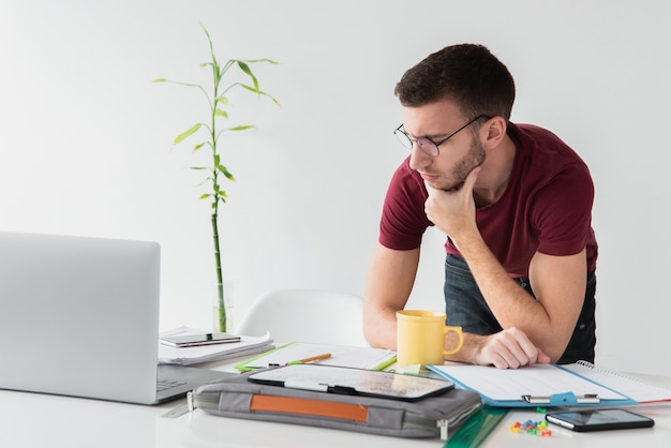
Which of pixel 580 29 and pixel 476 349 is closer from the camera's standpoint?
pixel 476 349

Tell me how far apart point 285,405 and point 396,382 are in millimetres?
183

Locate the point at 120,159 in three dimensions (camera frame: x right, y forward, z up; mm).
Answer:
(-963, 3936, 291)

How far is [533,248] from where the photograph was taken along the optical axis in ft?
7.25

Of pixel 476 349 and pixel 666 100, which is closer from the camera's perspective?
pixel 476 349

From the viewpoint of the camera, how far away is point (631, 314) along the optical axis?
3154 millimetres

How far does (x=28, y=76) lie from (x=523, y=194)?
280 centimetres

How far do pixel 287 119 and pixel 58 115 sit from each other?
116cm

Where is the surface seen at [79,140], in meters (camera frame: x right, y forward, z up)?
(-1.16, 4.00, 0.38)

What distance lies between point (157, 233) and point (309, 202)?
0.76 meters

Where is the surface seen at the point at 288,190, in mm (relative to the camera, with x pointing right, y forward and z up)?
(-193, 3625, 139)

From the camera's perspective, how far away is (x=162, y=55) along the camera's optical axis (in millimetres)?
3818

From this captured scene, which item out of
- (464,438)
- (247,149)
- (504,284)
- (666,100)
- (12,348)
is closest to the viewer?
(464,438)

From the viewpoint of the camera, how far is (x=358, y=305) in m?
2.38

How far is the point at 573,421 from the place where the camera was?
4.30 ft

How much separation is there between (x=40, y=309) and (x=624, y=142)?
2276 millimetres

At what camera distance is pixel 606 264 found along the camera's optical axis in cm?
317

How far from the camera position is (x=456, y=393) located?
53.0 inches

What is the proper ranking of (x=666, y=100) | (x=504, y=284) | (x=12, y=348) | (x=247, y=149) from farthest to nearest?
(x=247, y=149), (x=666, y=100), (x=504, y=284), (x=12, y=348)

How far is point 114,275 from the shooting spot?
1407 millimetres

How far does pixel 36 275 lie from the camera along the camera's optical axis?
4.74 ft

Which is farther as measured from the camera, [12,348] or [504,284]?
[504,284]

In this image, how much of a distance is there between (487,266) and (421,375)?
1.66 feet
